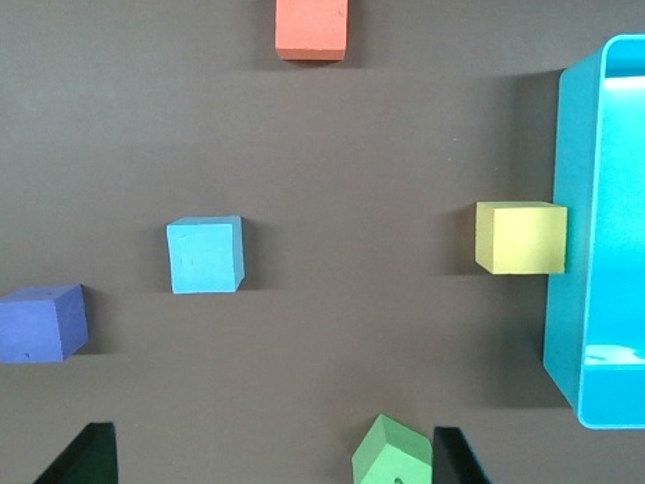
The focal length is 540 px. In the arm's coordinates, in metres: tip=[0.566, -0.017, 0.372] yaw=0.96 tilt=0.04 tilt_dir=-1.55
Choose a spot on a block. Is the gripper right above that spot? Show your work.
Block: pixel (392, 456)
Going straight down, the gripper lands at: (312, 249)
Error right in the image ≈ 0.076 m
Error up in the image ≈ -0.190 m
Image right, in the arm's axes = (cos(yaw), sin(yaw)) = (cos(0.96), sin(0.96)) = (0.574, 0.819)
Image up, in the arm's axes = (-sin(yaw), cos(yaw)) = (-0.819, 0.574)
Move = error right × image right + error up × image up = 0.076 × (0.574, 0.819) + (-0.190) × (-0.819, 0.574) = (0.199, -0.047) m
Goal = tip + move = (0.566, -0.017) + (0.199, -0.047) = (0.765, -0.064) m
Length of the move = √(0.199² + (-0.047)²) = 0.204 m
Lined up (within 0.02 m)? 0.204 ≥ 0.02, so no
